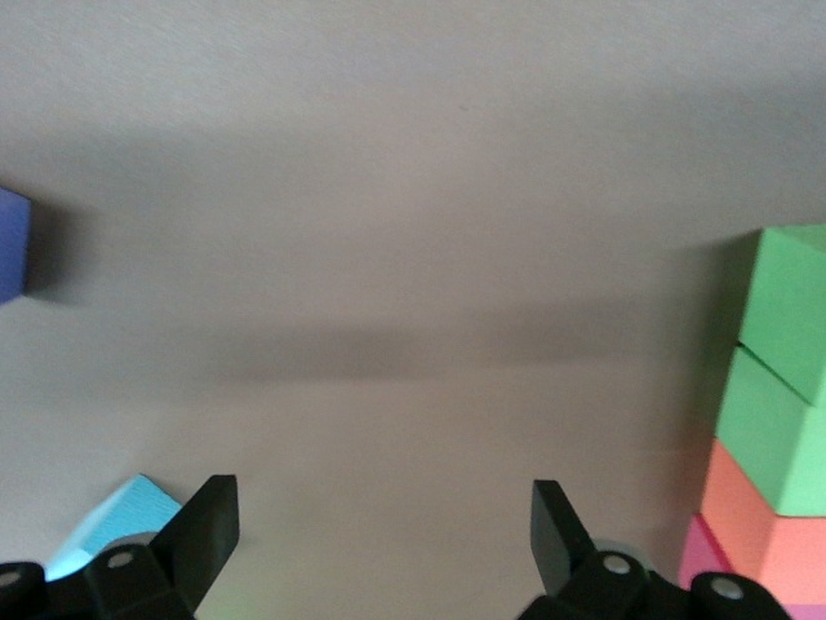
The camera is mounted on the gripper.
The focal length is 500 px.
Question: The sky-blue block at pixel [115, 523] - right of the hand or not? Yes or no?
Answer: No.

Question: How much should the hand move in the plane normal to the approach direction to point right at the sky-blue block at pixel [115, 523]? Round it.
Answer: Move the gripper 17 centimetres to the left and 7 centimetres down.

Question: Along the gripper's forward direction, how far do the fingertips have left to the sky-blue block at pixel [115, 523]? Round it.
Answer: That'd be 13 centimetres.

